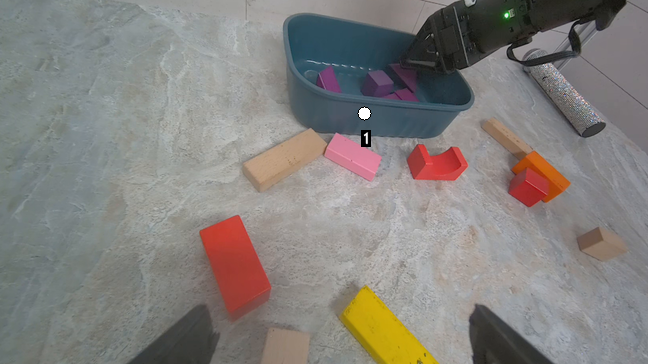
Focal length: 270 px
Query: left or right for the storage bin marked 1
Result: With respect to the fingers, the storage bin marked 1 is located on the right.
